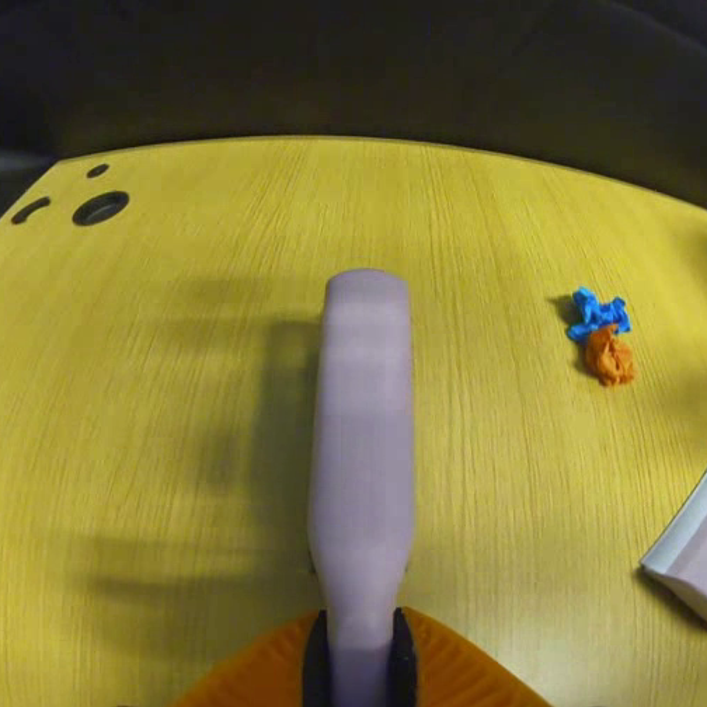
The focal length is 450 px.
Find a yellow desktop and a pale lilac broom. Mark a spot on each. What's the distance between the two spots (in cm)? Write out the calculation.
Yellow desktop: at (55, 460), depth ≈ 20.2 cm
Pale lilac broom: at (364, 432), depth ≈ 14.0 cm
Gap across the image ≈ 16.9 cm
Depth gap = 20.2 - 14.0 = 6.2 cm
Total distance = √(gap across the image² + depth gap²) = √(16.9² + 6.2²) = 18.0 cm
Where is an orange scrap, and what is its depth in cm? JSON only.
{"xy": [602, 337], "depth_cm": 24.3}
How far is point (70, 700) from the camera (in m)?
0.142
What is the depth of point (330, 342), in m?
0.155
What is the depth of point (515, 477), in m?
0.217
